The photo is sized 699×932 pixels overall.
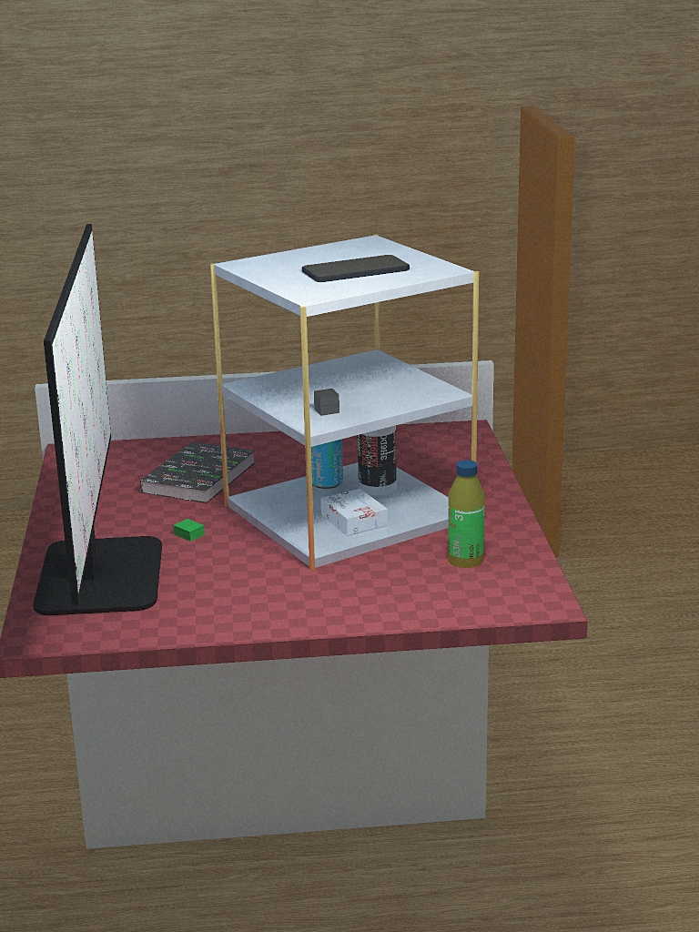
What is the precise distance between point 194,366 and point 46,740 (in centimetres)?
142.6

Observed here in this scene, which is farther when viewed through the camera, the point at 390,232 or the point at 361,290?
the point at 390,232

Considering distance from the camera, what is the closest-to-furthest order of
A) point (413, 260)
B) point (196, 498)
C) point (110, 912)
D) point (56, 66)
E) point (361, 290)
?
1. point (361, 290)
2. point (413, 260)
3. point (196, 498)
4. point (110, 912)
5. point (56, 66)

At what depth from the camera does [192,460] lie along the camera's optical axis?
2.466 m

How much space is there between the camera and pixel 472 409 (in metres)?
2.204

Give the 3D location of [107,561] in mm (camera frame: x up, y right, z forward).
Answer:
(-139, -352, 2155)

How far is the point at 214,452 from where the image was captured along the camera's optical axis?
8.179 feet

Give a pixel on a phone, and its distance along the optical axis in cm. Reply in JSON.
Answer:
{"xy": [355, 268], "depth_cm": 212.7}

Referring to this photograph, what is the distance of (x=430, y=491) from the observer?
2349 mm

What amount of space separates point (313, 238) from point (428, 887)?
2.106m

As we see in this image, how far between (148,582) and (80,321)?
38.0cm

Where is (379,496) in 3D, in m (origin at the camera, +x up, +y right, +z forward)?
(-0.048, 0.048, 2.333)

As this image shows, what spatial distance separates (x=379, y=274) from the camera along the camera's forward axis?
212.2 centimetres

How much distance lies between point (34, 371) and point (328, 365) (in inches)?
84.32

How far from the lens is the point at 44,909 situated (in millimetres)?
2782

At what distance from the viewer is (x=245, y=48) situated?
4063mm

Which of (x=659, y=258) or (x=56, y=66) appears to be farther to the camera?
(x=659, y=258)

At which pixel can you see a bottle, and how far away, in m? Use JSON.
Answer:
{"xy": [466, 517], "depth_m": 2.102}

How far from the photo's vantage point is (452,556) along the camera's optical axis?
7.010 ft
